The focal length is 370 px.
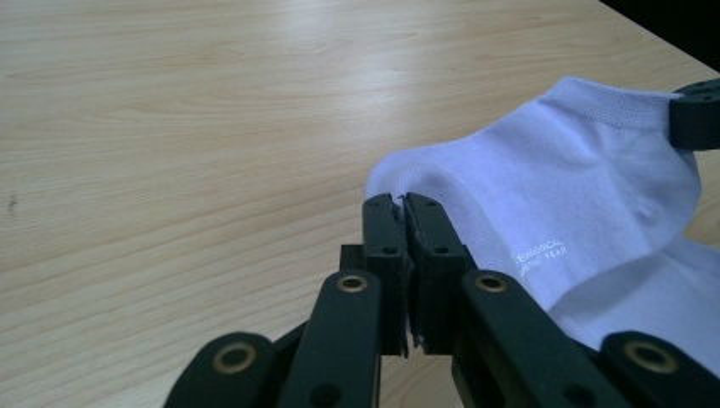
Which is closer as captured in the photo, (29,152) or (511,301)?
(511,301)

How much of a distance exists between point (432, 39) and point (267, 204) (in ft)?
0.82

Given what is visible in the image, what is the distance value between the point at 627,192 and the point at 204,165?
22.1cm

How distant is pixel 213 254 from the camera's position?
19.0 centimetres

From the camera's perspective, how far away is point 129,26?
0.995ft

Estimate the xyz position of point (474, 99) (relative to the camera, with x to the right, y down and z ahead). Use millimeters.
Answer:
(95, -88, 307)

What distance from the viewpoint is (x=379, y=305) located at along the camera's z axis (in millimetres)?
66

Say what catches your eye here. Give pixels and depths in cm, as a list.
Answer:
- sock (551, 189): 15.8 cm

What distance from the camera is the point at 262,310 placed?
0.18m

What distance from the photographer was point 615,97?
15.8 cm

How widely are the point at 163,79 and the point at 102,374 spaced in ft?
0.67

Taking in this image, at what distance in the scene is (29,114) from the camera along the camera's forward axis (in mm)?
230

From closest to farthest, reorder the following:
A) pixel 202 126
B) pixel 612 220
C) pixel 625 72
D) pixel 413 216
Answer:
pixel 413 216
pixel 612 220
pixel 202 126
pixel 625 72

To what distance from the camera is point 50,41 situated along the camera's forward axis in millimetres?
277

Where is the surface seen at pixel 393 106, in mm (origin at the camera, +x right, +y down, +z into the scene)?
(25, -76, 286)

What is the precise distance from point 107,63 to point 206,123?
10.0 cm

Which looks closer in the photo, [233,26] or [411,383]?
[411,383]

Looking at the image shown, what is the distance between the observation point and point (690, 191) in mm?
157
